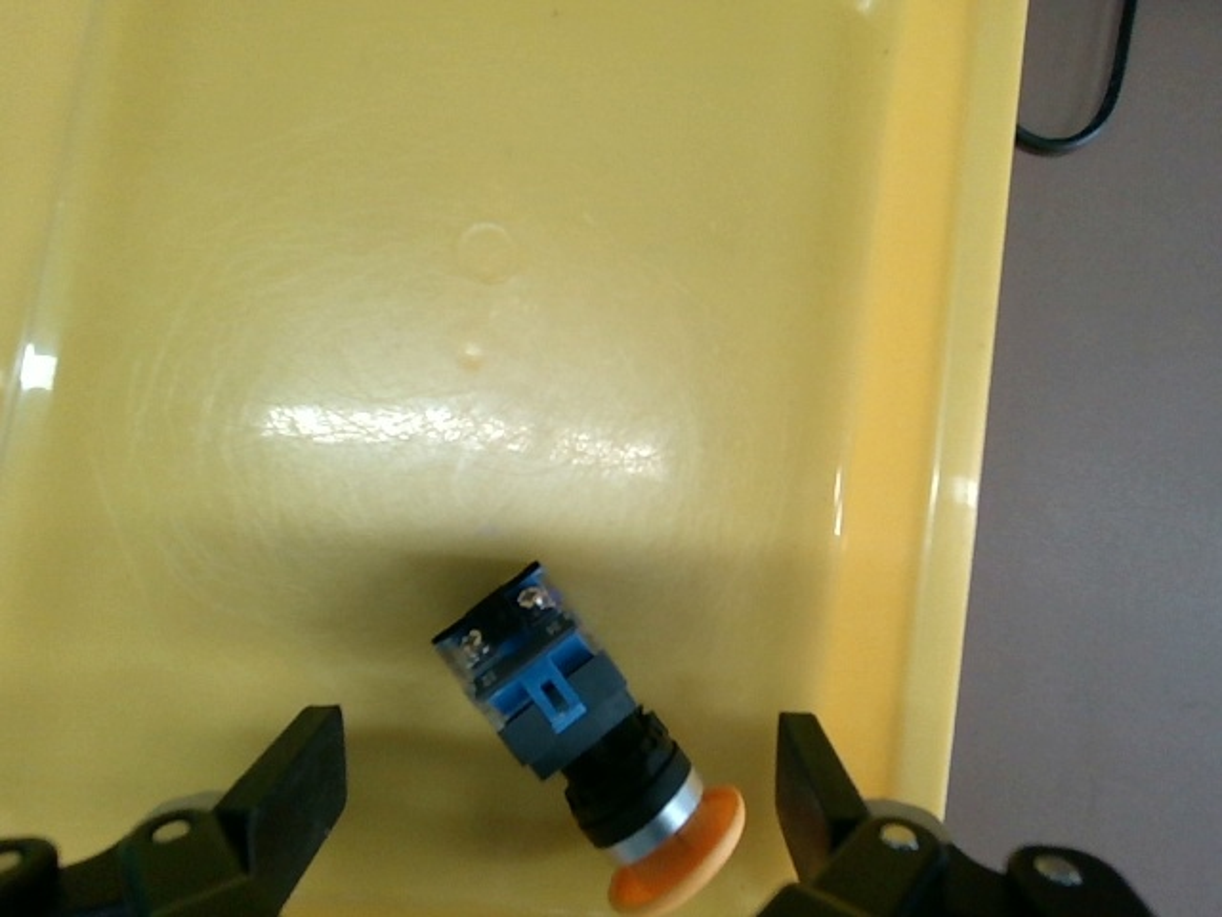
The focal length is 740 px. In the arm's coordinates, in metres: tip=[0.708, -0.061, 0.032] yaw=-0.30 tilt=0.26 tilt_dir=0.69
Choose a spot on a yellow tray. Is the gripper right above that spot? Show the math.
Yellow tray: pixel (401, 300)
Spot straight below the gripper: (567, 730)
Offset right in the image: about -0.041 m
Offset up in the image: about 0.106 m
Image right, in the arm's axes = (cos(yaw), sin(yaw)) = (cos(-0.30), sin(-0.30)) = (0.955, -0.296)
Image up, in the arm's axes = (-sin(yaw), cos(yaw)) = (0.296, 0.955)
Move = offset right * image right + offset up * image up = -0.041 * (0.955, -0.296) + 0.106 * (0.296, 0.955) = (-0.008, 0.113) m
Goal = tip + move = (0.708, -0.061) + (-0.008, 0.113) = (0.700, 0.052) m
Length of the move = sqrt((-0.008)^2 + 0.113^2) = 0.113 m
Lined up (within 0.02 m)? 0.113 >= 0.02, so no
